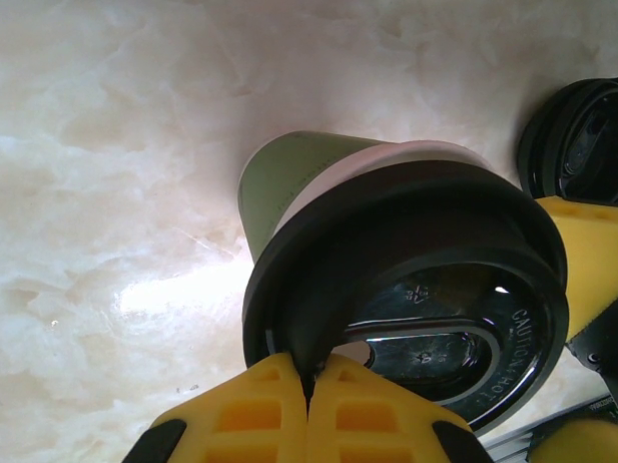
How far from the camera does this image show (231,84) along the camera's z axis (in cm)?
18.8

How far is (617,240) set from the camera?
0.448 ft

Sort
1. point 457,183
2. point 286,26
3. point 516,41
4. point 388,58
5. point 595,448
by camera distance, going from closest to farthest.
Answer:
1. point 457,183
2. point 286,26
3. point 388,58
4. point 516,41
5. point 595,448

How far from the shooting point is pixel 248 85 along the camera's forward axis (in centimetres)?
19.1

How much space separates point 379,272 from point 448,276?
2.1cm

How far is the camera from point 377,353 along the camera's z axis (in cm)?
9.7

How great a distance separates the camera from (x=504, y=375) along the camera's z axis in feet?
0.347

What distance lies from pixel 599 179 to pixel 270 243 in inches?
11.13

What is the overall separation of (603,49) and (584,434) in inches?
15.51

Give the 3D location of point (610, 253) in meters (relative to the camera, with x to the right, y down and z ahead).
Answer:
(0.107, 0.008, 0.139)

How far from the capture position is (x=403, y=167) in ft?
0.286

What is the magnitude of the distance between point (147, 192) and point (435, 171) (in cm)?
15.1

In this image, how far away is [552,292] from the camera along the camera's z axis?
8.9cm

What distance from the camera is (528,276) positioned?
8.6 cm

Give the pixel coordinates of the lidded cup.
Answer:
(292,180)

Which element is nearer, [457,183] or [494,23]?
[457,183]

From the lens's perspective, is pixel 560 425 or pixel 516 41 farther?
pixel 560 425

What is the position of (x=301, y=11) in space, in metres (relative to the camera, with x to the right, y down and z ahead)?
(-0.003, -0.104, 0.187)
